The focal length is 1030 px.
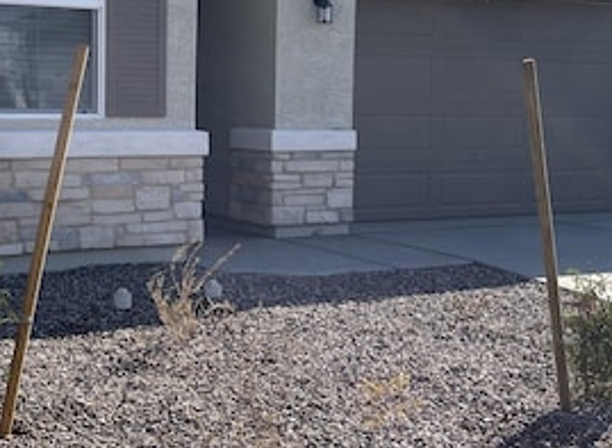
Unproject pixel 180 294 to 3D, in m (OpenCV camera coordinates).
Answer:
(-0.83, 0.47, 6.91)

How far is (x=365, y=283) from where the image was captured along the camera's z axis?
8.28 m

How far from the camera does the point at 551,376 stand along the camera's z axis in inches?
242

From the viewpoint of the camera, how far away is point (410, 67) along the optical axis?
11.2 meters

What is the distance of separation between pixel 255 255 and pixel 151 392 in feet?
12.6

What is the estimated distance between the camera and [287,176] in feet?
32.7

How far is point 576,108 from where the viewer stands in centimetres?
1246

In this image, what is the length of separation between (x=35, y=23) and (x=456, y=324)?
3.73 meters

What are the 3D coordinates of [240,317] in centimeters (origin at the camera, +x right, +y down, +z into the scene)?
(-45, 61, 698)

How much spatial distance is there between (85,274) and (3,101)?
1472 mm

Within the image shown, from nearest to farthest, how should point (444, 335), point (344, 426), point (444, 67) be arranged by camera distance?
point (344, 426), point (444, 335), point (444, 67)

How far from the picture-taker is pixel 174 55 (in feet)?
27.0

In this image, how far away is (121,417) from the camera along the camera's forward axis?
4959 mm

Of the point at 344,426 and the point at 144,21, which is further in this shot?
the point at 144,21

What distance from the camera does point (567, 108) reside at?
12416 mm

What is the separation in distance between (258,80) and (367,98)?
1.43 metres

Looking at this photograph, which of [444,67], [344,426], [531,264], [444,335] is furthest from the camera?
[444,67]

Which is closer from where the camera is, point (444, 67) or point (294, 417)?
point (294, 417)

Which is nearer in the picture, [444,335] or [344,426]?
[344,426]

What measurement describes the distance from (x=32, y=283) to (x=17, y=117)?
11.1 feet

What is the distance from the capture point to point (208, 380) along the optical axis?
5611 millimetres

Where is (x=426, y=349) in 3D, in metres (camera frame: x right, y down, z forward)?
(0.71, 0.74, 6.55)

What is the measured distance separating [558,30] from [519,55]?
0.61m
